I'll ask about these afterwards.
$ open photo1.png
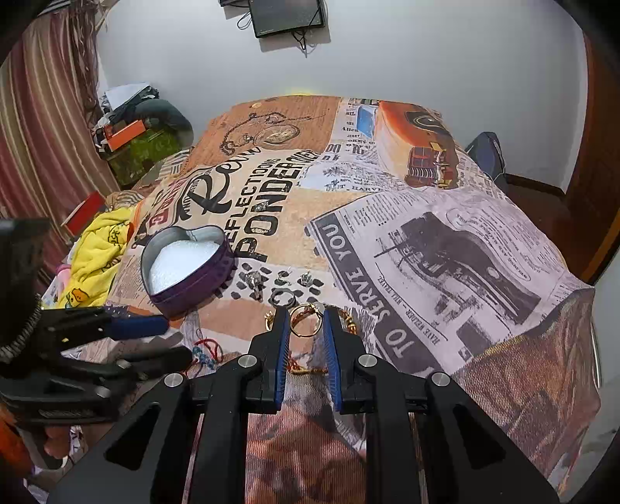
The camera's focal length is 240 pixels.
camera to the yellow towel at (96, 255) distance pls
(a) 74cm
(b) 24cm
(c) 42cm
c

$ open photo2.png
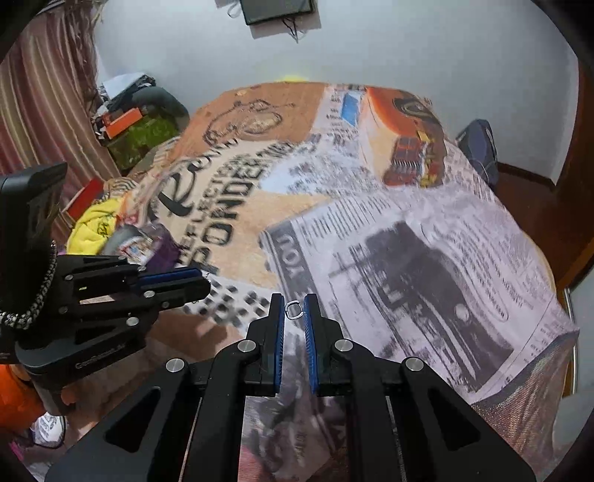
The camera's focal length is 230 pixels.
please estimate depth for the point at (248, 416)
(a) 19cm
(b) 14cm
b

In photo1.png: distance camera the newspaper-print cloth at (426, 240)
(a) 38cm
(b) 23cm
b

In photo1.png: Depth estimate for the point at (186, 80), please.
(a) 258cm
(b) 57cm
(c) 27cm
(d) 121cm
d

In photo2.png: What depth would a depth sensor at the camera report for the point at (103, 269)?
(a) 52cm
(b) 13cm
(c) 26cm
b

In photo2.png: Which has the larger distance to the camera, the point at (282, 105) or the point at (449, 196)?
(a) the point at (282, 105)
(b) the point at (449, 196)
a

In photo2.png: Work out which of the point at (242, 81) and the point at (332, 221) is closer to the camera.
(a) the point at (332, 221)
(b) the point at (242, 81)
a

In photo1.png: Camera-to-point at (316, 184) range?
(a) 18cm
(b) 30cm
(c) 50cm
b

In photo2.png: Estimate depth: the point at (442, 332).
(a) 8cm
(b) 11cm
b

